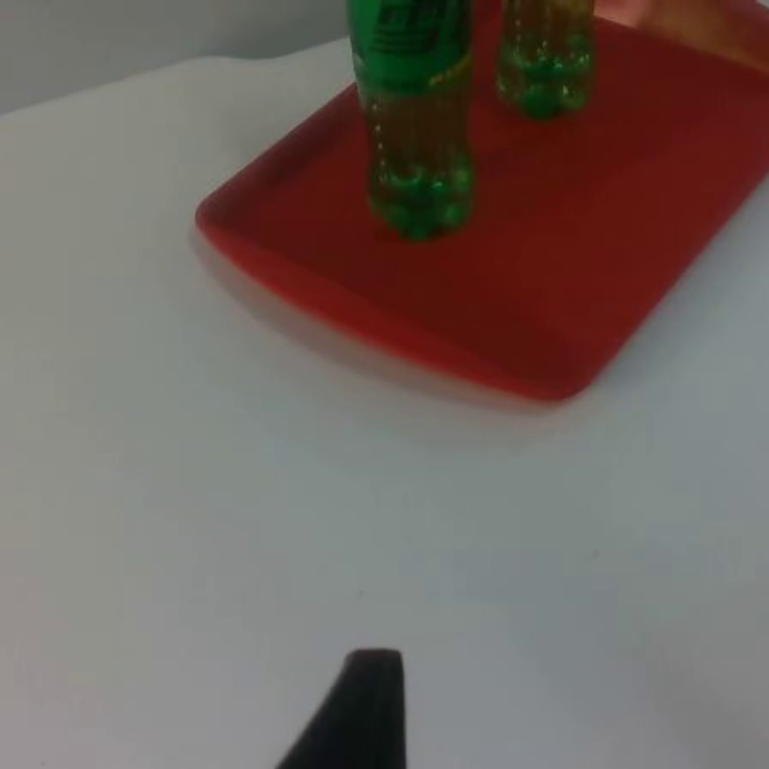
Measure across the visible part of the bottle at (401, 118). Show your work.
Real size ≈ 5.4 cm
Opposite edges: (364, 119), (467, 118)
Apparent size = √((467 − 364)² + (119 − 118)²) = 103 px
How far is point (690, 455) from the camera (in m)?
0.50
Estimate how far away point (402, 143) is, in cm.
55.1
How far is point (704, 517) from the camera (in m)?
0.47
